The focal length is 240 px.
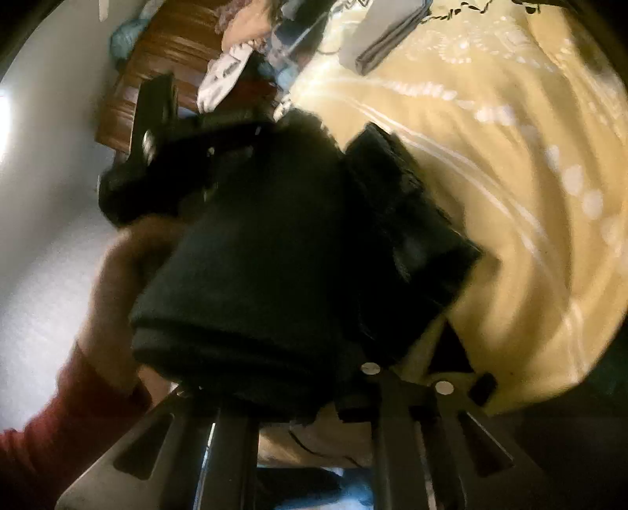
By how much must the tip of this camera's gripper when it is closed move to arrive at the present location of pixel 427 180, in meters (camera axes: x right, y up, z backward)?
(0.107, 0.115, -0.076)

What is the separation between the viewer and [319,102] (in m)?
0.674

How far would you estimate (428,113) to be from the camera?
0.215 meters

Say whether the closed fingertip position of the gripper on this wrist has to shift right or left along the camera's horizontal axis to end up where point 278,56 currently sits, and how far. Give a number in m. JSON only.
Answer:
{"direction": "left", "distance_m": 0.239}

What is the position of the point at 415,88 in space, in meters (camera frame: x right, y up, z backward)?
(0.141, 0.244, -0.255)

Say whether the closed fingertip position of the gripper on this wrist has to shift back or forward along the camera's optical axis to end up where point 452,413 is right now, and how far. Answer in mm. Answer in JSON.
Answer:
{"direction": "back", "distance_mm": 75}

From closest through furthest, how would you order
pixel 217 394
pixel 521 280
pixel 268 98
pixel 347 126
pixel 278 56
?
pixel 217 394
pixel 521 280
pixel 347 126
pixel 278 56
pixel 268 98

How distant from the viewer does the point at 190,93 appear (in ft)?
5.054

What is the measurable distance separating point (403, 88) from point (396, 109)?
0.051 meters

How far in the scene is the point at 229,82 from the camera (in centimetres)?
125.0

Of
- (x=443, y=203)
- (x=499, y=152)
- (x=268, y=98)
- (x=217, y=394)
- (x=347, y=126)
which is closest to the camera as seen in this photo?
(x=217, y=394)

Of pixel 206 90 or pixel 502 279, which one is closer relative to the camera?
pixel 502 279

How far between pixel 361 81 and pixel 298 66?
1166mm

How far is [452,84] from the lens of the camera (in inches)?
7.19

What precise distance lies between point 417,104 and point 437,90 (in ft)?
0.117

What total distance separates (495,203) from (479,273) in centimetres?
5.4

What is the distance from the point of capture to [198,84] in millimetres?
1511

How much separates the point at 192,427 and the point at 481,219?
20.2 centimetres

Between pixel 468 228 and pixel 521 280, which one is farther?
pixel 468 228

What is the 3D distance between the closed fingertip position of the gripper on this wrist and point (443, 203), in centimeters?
14.9

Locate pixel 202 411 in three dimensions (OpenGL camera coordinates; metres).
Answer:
(-0.037, -0.050, -0.063)

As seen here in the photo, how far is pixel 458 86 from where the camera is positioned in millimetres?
173

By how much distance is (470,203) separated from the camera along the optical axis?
0.157 meters

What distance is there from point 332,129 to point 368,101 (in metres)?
0.120

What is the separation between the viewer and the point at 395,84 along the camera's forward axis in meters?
0.313

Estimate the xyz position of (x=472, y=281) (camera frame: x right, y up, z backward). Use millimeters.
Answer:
(110, -14, -142)

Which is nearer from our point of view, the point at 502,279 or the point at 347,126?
the point at 502,279
